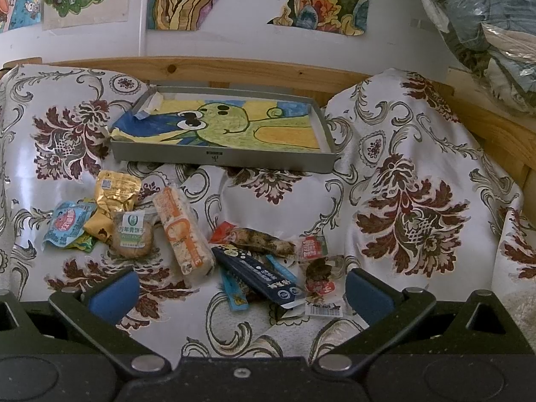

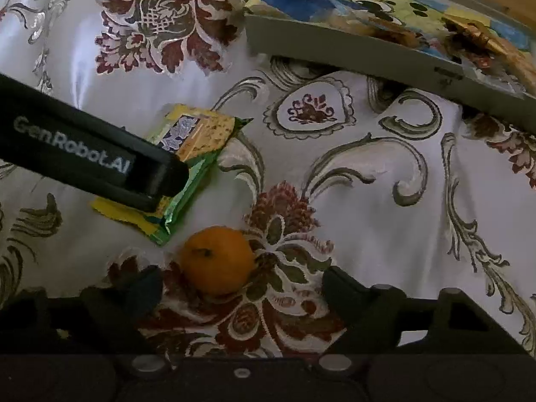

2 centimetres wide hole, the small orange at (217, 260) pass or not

no

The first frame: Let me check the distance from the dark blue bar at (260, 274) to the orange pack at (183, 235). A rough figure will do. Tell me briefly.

Straight line: 10 centimetres.

